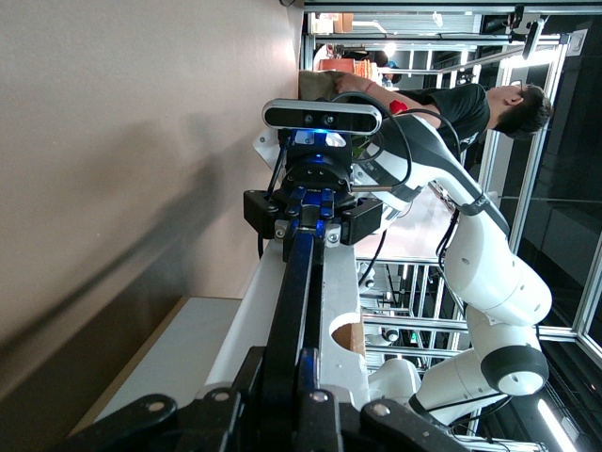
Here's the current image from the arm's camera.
Which is the far one, the surface at (495, 387) or the surface at (384, 180)?
Answer: The surface at (495, 387).
Estimate the camera's range to the surface at (307, 414). Roughly is fine. Don't use digits.
Answer: Eleven centimetres.
The surface at (254, 49) and the surface at (252, 225): which of them is farther from the lens?
Answer: The surface at (254, 49).
What distance is the surface at (394, 436) from the camera at? Roughly is fine. Don't use digits.
Answer: Ten centimetres.
